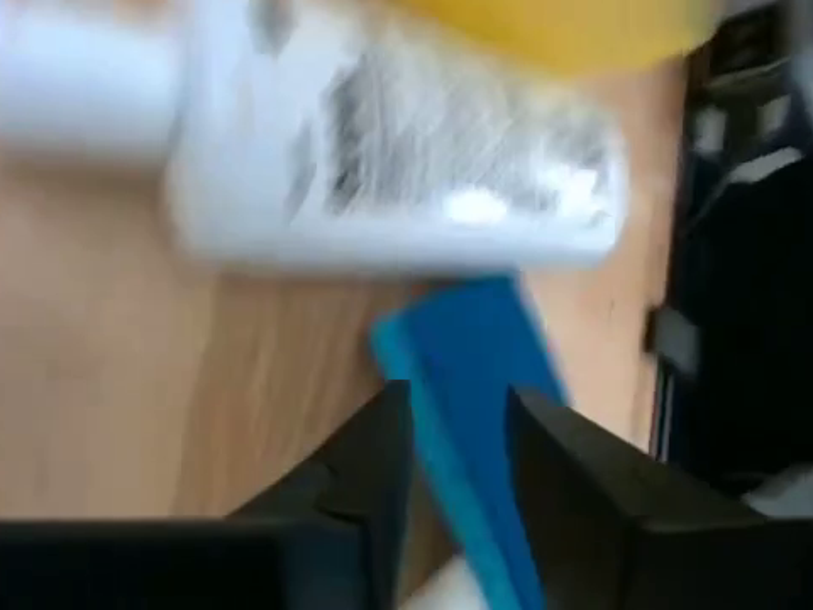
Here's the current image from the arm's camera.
- end effector to the sponge at (461, 422) axial: 3.7cm
- Image vertical correction to aim the gripper at the sponge at (461, 422): down
